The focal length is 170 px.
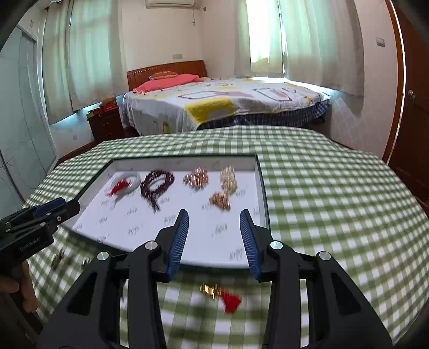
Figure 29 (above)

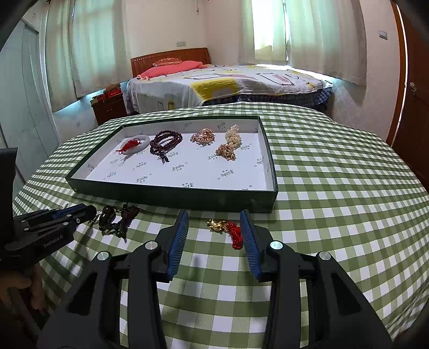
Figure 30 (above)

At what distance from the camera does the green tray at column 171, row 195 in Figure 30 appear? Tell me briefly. Maybe 17.4 centimetres.
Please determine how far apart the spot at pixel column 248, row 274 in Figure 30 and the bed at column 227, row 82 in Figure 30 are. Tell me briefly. Best guess: 71.0 centimetres.
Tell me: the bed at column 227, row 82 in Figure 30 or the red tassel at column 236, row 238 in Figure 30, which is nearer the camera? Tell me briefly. It looks like the red tassel is nearer.
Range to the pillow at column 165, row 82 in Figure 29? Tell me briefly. Maybe 188.5 centimetres.
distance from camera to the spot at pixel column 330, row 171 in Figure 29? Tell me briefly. Roughly 29.3 centimetres.
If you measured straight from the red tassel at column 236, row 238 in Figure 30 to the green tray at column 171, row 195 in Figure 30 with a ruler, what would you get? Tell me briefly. Looks like 8.1 centimetres.
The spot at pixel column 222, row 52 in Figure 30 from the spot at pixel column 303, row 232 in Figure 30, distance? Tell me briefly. Roughly 282.9 centimetres.
